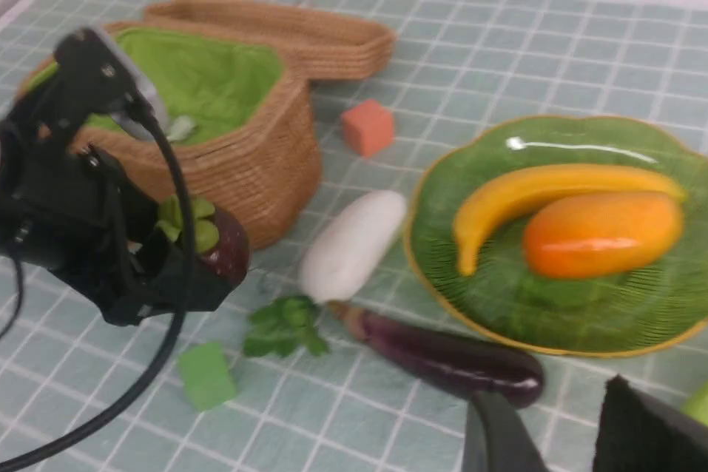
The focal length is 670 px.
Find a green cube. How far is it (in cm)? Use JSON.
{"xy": [206, 373], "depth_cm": 50.6}
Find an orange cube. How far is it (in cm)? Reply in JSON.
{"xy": [368, 126], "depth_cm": 65.0}
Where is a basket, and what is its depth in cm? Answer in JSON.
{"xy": [263, 155], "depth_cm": 54.5}
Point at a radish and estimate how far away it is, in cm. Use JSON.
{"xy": [351, 243], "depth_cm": 53.9}
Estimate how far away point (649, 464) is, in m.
0.09
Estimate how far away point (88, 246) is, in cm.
34.1
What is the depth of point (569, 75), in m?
0.69
